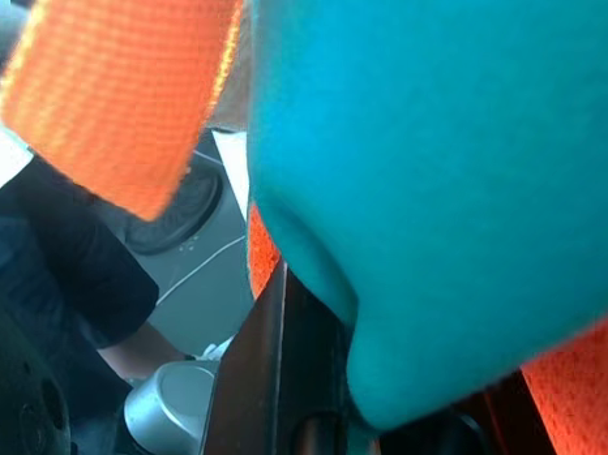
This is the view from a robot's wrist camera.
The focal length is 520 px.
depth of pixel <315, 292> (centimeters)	6.6
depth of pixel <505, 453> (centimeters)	5.6
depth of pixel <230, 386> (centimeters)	6.2
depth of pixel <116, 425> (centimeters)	41.7
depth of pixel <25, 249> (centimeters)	63.2
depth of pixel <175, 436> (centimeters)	39.1
